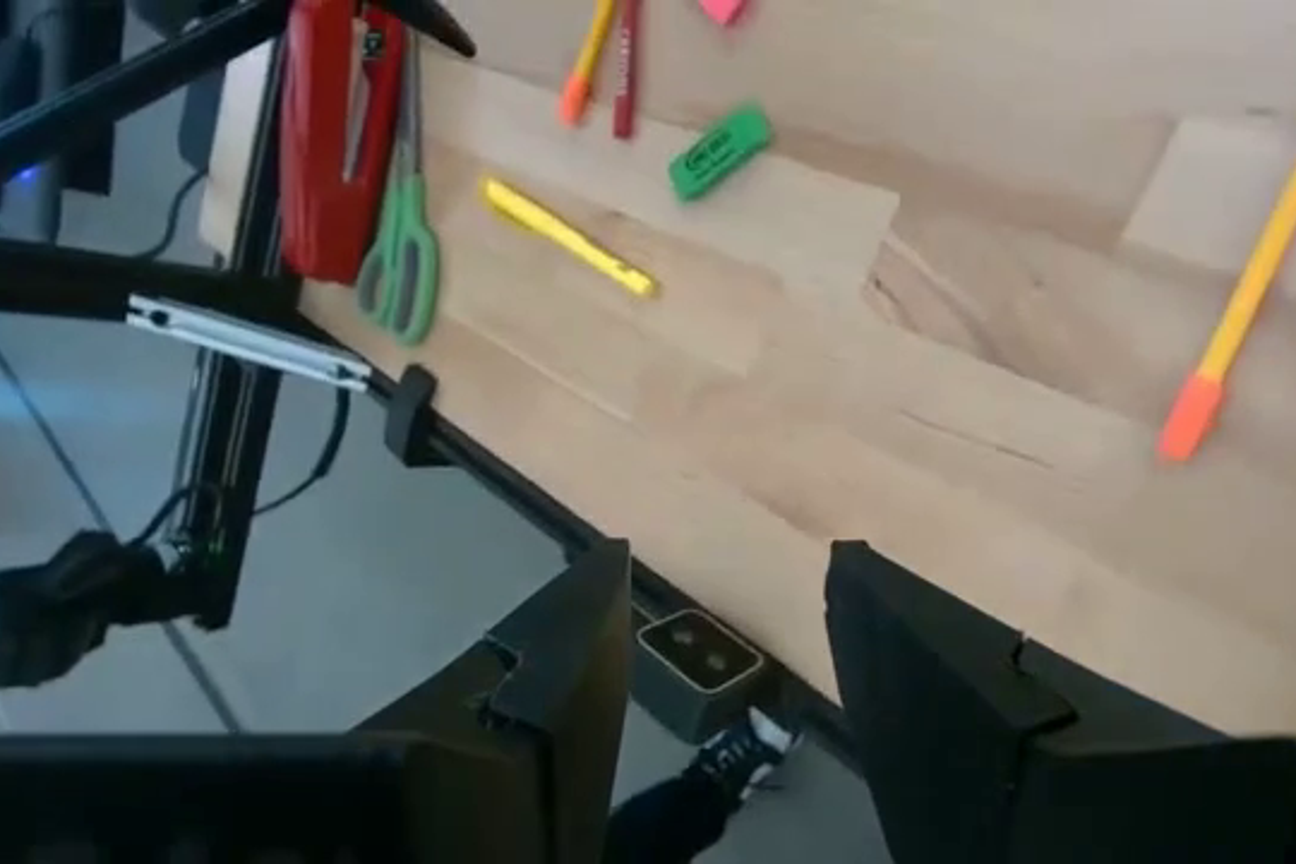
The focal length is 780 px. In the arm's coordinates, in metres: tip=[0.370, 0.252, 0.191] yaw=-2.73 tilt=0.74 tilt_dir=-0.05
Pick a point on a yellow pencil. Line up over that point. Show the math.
Yellow pencil: pixel (507, 200)
Spot straight below the gripper: (1068, 471)
Gap right in the picture ~ -0.276 m
Gap up in the picture ~ 0.132 m
Picture right, in the arm's axes = (cos(yaw), sin(yaw)) = (cos(-2.73), sin(-2.73)) = (-0.916, -0.400)
Picture up, in the arm's axes = (-sin(yaw), cos(yaw)) = (0.400, -0.916)
Move = gap right * picture right + gap up * picture up = -0.276 * (-0.916, -0.400) + 0.132 * (0.400, -0.916) = (0.306, -0.011) m
Goal = tip + move = (0.370, 0.252) + (0.306, -0.011) = (0.676, 0.241) m
Length of the move = sqrt(0.306**2 + (-0.011)**2) = 0.306 m
Lined up before moving (within 0.02 m)? 0.306 >= 0.02, so no
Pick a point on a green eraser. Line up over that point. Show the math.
Green eraser: pixel (735, 140)
Spot straight below the gripper: (1068, 471)
Gap right in the picture ~ -0.134 m
Gap up in the picture ~ 0.137 m
Picture right, in the arm's axes = (cos(yaw), sin(yaw)) = (cos(-2.73), sin(-2.73)) = (-0.916, -0.400)
Picture up, in the arm's axes = (-sin(yaw), cos(yaw)) = (0.400, -0.916)
Move = gap right * picture right + gap up * picture up = -0.134 * (-0.916, -0.400) + 0.137 * (0.400, -0.916) = (0.178, -0.072) m
Goal = tip + move = (0.370, 0.252) + (0.178, -0.072) = (0.548, 0.180) m
Length of the move = sqrt(0.178**2 + (-0.072)**2) = 0.192 m
Lined up before moving (within 0.02 m)? 0.192 >= 0.02, so no
